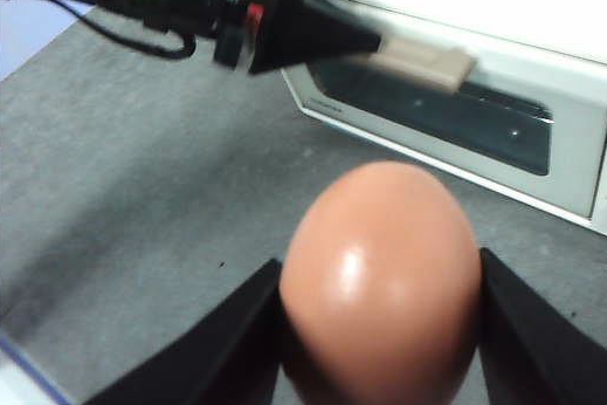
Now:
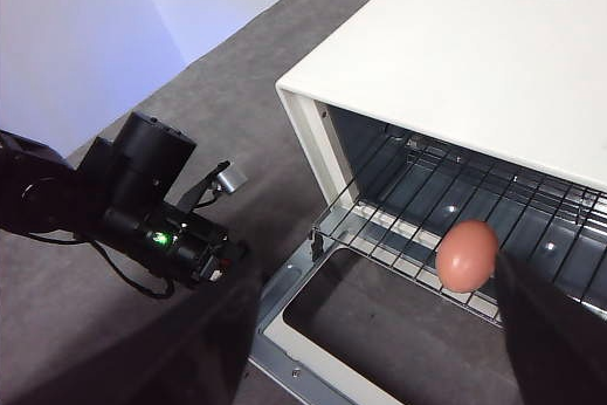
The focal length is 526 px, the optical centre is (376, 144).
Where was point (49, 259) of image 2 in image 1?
[13, 167]
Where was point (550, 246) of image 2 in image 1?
[516, 131]
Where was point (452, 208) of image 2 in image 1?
[419, 102]
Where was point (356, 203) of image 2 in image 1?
[323, 96]
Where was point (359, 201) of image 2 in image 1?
[327, 95]
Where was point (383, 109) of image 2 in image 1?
out of view
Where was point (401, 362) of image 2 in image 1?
hidden
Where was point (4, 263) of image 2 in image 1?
out of view
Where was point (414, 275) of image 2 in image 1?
hidden
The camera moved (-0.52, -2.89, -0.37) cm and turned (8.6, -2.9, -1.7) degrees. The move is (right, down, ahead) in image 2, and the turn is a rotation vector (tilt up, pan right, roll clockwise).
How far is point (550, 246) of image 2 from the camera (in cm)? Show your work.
Match in image 1: (516, 131)
Lens distortion: small
Without the rotation = (516, 131) rotated by (-8.6, 2.9, 1.7) degrees = (545, 215)
Disparity in y = 215 - 246 = -31 px
Pixels from centre = 215 - 144 = 71 px
Depth = (focal length · move down - pixels from centre · move ahead) / disparity = (526 · (-2.89) - 71 · (-0.37)) / (-31) = (-1520.14 - (-26.27)) / (-31) = -1493.87 / (-31) = 48.2 cm
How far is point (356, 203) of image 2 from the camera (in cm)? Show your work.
Match in image 1: (323, 96)
Lens distortion: small
Without the rotation = (323, 96) rotated by (-8.6, 2.9, 1.7) degrees = (350, 174)
Disparity in y = 174 - 203 = -29 px
Pixels from centre = 174 - 144 = 30 px
Depth = (focal length · move down - pixels from centre · move ahead) / disparity = (526 · (-2.89) - 30 · (-0.37)) / (-29) = (-1520.14 - (-11.1)) / (-29) = -1509.04 / (-29) = 52.0 cm
